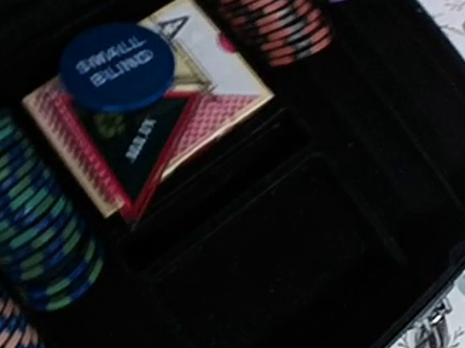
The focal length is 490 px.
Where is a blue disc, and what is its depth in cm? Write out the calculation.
Location: (117, 68)
Opposite edges: (60, 67), (174, 67)
Apparent size = 174 - 60 = 114 px
Physical size: about 4.7 cm
Depth = focal length * physical size / apparent size = 490 * 4.7 / 114 = 20.2 cm
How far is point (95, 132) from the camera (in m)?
0.19
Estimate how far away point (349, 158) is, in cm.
23.1
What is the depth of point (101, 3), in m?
0.20
